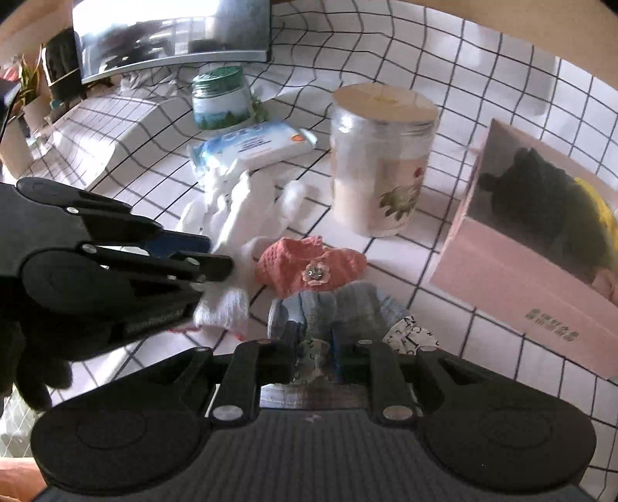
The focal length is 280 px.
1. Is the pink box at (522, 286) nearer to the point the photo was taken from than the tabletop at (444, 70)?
Yes.
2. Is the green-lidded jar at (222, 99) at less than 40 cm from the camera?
Yes.
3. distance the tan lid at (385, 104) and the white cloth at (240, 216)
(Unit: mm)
140 mm.
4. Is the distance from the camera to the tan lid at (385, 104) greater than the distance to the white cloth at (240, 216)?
No.
